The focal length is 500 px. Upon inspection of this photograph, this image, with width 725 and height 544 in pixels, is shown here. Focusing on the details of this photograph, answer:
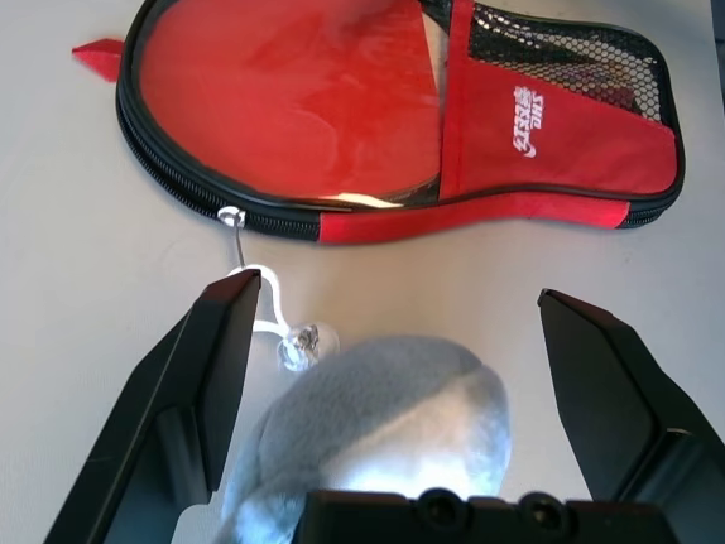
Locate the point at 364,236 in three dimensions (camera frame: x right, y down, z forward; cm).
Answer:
(0.1, -1.6, 22.2)

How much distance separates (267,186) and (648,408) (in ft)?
0.575

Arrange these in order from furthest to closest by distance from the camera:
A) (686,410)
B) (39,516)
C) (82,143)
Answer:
1. (82,143)
2. (39,516)
3. (686,410)

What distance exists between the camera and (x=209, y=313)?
0.322ft

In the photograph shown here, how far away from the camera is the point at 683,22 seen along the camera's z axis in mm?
340

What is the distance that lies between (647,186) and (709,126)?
0.322 ft

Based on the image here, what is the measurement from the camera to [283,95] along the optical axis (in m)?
0.241

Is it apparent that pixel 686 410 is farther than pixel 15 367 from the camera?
No

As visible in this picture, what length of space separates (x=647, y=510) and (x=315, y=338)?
0.154 m

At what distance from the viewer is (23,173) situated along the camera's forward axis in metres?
0.215

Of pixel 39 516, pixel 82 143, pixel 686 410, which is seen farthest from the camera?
pixel 82 143

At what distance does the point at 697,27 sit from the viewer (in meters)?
0.340

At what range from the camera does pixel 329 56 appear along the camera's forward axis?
254mm

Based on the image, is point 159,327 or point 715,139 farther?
point 715,139

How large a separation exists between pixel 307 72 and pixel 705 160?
23.3 cm

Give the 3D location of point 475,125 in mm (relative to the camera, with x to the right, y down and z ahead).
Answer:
(54, -71, 241)

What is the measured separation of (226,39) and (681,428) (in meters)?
0.251

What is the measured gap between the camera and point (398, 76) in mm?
255

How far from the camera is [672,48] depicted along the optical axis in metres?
0.326

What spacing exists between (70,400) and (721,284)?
30.4cm

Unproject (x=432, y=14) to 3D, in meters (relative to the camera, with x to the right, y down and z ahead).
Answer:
(0.039, -0.144, 0.277)

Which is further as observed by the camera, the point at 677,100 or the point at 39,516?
the point at 677,100

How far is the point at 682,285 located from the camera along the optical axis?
0.252 m
